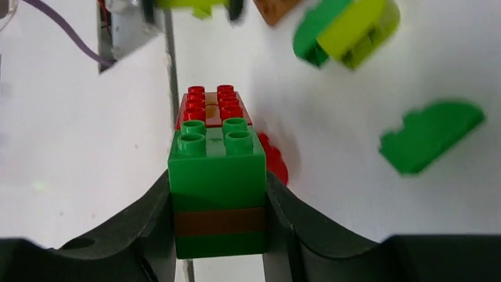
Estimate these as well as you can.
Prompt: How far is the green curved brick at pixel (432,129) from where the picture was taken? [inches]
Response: Around 6.6 in.

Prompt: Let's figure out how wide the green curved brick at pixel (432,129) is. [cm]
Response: Looks like 2.4 cm.

